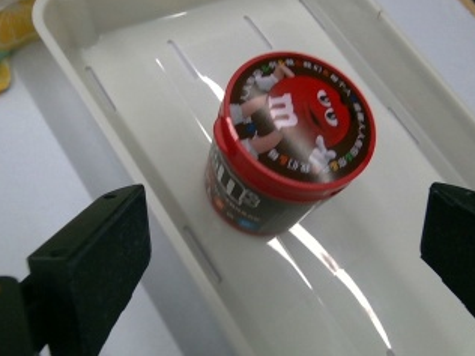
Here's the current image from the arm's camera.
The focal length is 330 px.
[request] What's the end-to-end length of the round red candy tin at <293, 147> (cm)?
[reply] I'd guess 8.7 cm.
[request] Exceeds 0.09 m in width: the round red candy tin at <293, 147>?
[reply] nope
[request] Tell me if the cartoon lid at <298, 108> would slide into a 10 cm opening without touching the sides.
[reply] yep
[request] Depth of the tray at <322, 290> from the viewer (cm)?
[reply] About 18.3 cm.
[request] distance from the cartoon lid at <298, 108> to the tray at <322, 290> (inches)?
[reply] I get 4.3 in.
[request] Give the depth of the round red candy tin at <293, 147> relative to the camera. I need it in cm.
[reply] Looks like 12.0 cm.
